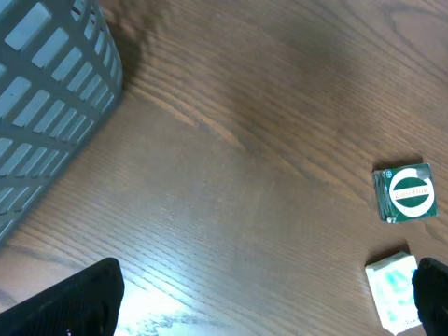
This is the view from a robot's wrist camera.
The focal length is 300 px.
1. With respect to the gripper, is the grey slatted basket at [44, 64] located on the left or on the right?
Left, I think.
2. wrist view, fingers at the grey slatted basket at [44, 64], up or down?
Shift up.
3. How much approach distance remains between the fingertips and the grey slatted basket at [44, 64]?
The grey slatted basket at [44, 64]: 111 mm.
